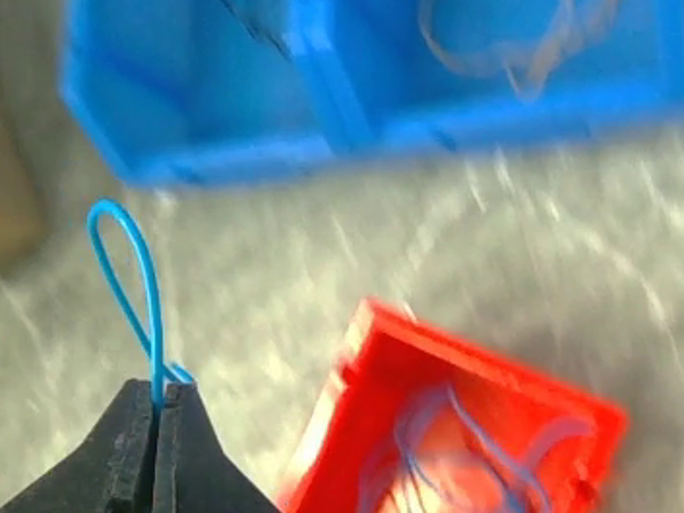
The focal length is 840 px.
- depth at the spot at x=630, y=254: 43.8 centimetres.
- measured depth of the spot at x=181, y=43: 54.9 centimetres.
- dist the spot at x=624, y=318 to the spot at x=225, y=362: 22.4 centimetres.
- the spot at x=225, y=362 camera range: 51.4 centimetres.
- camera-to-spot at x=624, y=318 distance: 43.4 centimetres.
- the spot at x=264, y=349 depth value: 50.5 centimetres.
